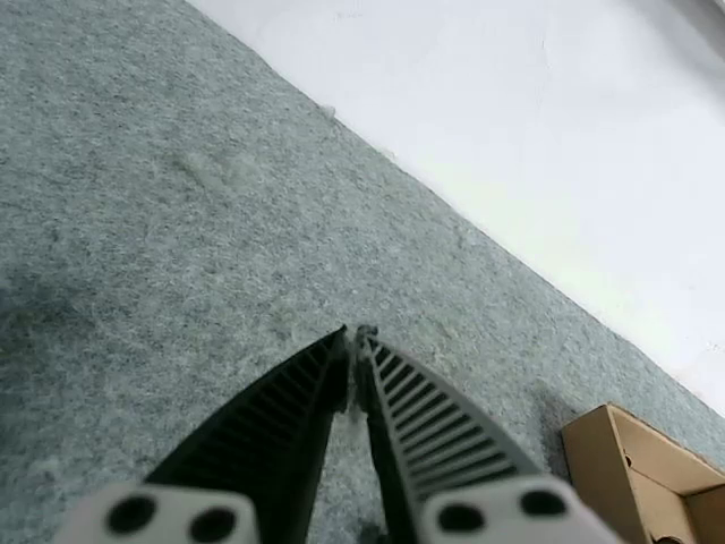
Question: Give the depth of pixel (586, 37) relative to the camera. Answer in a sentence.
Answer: Its depth is about 37.0 centimeters.

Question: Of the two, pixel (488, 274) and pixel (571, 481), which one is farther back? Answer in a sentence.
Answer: Pixel (488, 274) is farther.

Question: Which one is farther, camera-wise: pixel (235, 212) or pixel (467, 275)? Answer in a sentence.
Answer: It would be pixel (467, 275).

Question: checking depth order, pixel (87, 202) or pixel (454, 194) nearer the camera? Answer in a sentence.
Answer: Pixel (87, 202) sits closer.

